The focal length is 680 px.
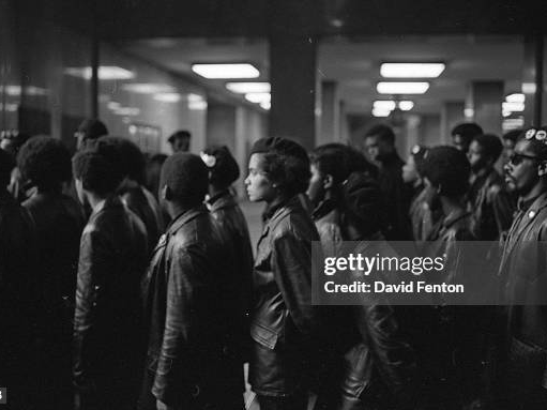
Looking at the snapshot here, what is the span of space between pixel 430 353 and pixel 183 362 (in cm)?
137

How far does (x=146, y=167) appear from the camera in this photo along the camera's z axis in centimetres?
548

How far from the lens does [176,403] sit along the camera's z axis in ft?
8.42

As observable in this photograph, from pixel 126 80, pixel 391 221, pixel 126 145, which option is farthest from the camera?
pixel 126 80

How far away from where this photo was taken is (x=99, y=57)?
7277 mm

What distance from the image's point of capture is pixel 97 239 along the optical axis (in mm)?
2927

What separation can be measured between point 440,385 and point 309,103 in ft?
14.3

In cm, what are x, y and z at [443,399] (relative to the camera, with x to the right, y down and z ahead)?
(84, 96, 338)

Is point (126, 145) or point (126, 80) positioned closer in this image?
point (126, 145)

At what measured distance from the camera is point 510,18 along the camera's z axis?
527cm

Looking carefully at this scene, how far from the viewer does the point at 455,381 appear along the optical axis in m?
3.33

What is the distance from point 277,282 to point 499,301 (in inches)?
40.8

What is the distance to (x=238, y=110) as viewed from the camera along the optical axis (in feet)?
72.1

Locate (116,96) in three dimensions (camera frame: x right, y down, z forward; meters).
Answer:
(-2.18, -1.50, 9.31)

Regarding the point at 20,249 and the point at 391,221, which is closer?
the point at 20,249

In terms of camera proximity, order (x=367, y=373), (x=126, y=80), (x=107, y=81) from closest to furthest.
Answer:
(x=367, y=373)
(x=107, y=81)
(x=126, y=80)

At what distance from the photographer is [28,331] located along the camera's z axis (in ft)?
10.3

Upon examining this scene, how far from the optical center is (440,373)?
332cm

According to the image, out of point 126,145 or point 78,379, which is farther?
point 126,145

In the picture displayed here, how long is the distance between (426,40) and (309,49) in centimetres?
119

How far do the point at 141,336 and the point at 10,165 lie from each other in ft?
3.43

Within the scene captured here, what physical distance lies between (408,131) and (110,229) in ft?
82.7

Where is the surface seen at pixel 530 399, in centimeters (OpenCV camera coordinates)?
(100, 76, 267)
